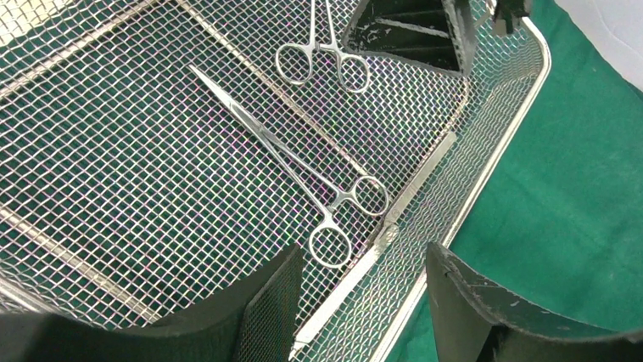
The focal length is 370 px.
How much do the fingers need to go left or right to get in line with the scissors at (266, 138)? left 6.6 cm
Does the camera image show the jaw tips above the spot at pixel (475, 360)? yes
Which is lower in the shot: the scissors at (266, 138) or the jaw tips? the jaw tips
